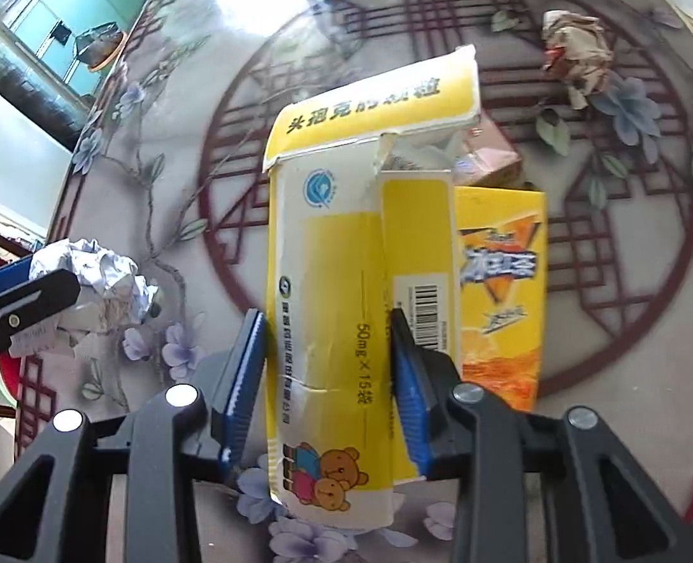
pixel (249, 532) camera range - 226 millimetres
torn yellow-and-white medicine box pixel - (335, 300)
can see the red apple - no
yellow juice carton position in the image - (501, 281)
